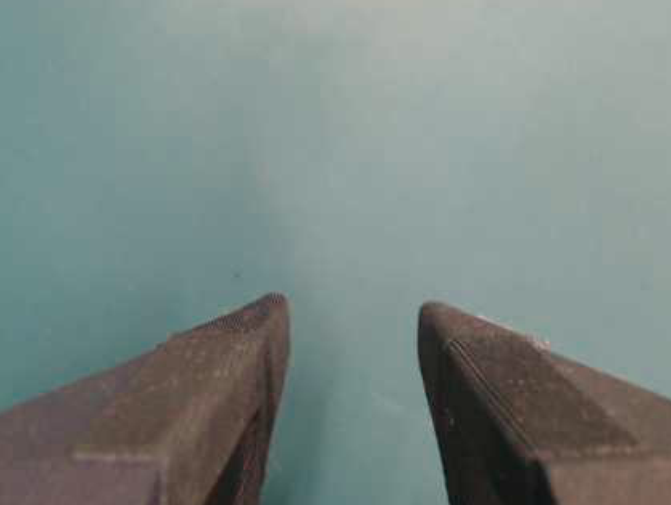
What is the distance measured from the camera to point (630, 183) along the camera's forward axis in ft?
0.643

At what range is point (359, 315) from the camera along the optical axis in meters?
0.184

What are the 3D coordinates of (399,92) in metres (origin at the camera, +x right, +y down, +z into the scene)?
(0.013, -0.031, 0.201)

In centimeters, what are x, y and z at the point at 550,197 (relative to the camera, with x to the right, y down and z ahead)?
(4.1, -1.0, 19.4)

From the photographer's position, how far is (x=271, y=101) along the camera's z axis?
19.9 centimetres

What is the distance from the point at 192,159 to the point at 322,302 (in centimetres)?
3.7

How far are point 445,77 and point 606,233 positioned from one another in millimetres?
44

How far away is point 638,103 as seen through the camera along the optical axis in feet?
0.665

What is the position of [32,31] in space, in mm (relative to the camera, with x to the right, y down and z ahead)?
(-57, -42, 194)

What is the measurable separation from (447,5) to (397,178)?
40 millimetres

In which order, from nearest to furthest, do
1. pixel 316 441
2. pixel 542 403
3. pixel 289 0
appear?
pixel 542 403, pixel 316 441, pixel 289 0

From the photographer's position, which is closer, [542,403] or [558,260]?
[542,403]

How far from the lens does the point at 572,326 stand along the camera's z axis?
0.185 m

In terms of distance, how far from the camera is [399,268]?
187mm

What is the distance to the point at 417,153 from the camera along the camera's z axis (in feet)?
0.644

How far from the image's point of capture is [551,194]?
7.65 inches

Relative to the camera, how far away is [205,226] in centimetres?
18.8

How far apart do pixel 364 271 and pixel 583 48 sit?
6.6cm

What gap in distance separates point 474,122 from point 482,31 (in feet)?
0.069

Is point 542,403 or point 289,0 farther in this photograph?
point 289,0

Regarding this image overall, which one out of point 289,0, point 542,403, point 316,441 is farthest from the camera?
point 289,0

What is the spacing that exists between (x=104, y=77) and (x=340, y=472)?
87mm
